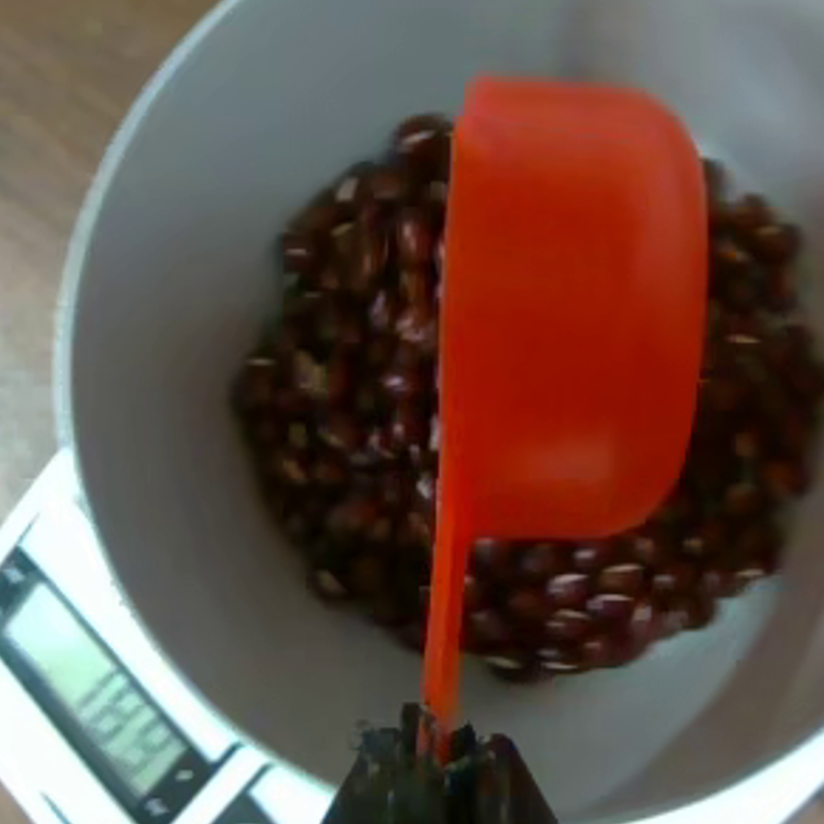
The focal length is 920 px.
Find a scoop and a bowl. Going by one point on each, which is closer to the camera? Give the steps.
Scoop: pixel (573, 205), depth ≈ 9.9 cm
Bowl: pixel (726, 21), depth ≈ 12.4 cm
Compare the depths: 9.9 < 12.4
Answer: scoop
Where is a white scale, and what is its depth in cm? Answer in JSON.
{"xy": [176, 822], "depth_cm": 19.1}
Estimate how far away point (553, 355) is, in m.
0.10
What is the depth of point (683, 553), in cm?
14.5
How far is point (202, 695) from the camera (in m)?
0.12
